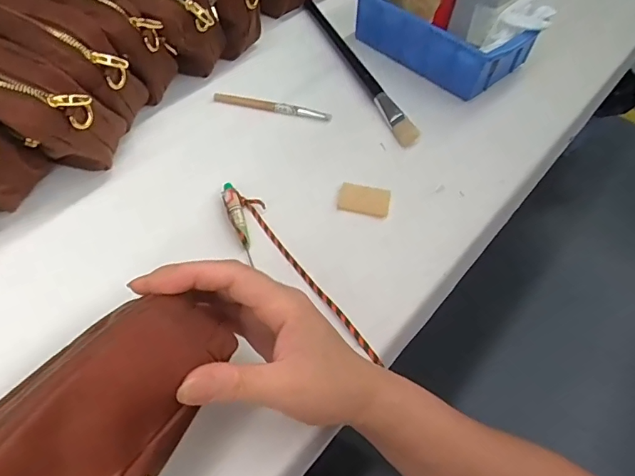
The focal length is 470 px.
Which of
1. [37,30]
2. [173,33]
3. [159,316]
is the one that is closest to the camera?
[159,316]

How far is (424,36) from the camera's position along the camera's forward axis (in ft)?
1.834

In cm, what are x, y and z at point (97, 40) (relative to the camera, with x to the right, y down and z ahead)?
(-18.7, -16.9, 40.5)

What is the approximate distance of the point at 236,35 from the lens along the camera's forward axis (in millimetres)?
553

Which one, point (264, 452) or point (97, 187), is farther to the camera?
point (97, 187)

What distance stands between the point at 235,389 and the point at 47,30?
1.112 ft

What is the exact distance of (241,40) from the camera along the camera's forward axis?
0.562m

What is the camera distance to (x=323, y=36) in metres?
0.615

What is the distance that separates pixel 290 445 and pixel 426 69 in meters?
0.462

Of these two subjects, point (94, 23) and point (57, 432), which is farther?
point (94, 23)

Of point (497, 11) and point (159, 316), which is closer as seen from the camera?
point (159, 316)

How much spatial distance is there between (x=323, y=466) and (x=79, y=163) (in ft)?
1.316

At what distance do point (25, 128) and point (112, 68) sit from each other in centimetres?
9.4

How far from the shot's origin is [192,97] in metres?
0.536

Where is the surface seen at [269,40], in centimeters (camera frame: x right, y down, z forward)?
(-6.1, -24.8, 59.7)

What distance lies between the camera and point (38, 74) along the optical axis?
0.368 meters

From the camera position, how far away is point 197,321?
24.5 cm

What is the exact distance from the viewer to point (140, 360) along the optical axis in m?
0.226

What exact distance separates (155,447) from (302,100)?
0.409 metres

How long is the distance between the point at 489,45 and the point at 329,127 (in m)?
0.227

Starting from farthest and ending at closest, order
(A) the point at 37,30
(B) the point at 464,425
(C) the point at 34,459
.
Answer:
(A) the point at 37,30 → (B) the point at 464,425 → (C) the point at 34,459

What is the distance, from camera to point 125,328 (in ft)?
0.750

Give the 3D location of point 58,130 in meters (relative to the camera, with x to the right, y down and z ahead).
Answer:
(-0.204, -0.085, 0.374)
